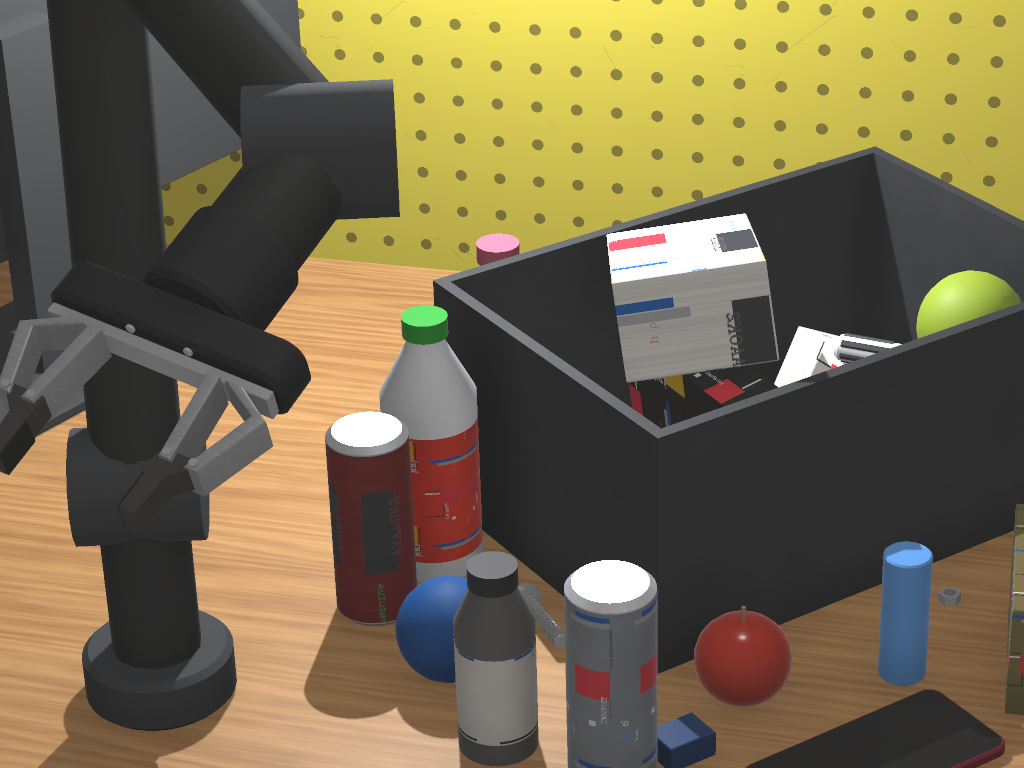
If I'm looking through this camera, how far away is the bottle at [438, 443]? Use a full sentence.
The bottle at [438, 443] is at a depth of 1.68 metres.

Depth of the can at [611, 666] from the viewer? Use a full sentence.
By my estimate, the can at [611, 666] is 1.48 metres from the camera.

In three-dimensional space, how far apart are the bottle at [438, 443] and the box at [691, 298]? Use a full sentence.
distance from the bottle at [438, 443] to the box at [691, 298] is roughly 0.19 metres

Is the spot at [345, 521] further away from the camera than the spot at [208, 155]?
No.

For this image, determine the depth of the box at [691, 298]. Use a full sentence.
The depth of the box at [691, 298] is 1.63 metres.

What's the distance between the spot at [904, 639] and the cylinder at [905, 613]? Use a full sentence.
The Euclidean distance from the spot at [904, 639] to the cylinder at [905, 613] measures 0.02 metres.

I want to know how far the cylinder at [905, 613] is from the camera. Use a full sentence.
The cylinder at [905, 613] is at a depth of 1.59 metres.

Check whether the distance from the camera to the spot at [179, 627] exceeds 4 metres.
No.

